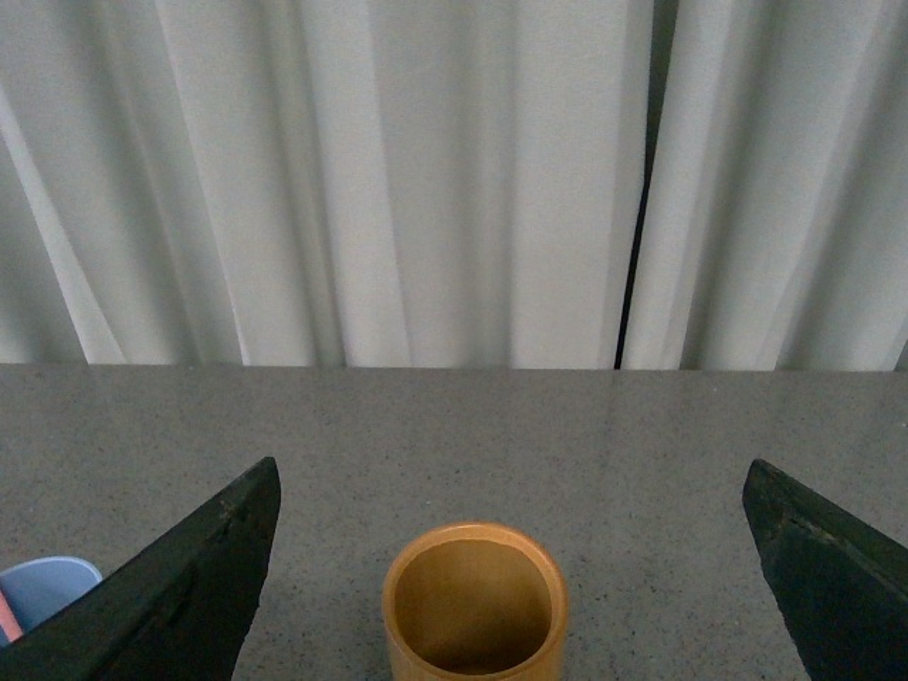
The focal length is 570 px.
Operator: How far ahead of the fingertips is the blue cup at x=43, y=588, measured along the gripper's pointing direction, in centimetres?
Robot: 11.7 cm.
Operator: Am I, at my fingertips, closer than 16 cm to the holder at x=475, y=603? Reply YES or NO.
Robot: NO.
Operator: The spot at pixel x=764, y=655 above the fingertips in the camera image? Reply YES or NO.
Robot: NO.
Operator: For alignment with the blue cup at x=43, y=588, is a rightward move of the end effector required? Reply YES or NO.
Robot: NO.
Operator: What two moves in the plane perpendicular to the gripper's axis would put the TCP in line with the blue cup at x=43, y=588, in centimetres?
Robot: 22.8 cm left; 19.0 cm down.
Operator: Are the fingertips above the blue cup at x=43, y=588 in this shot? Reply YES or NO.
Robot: YES.
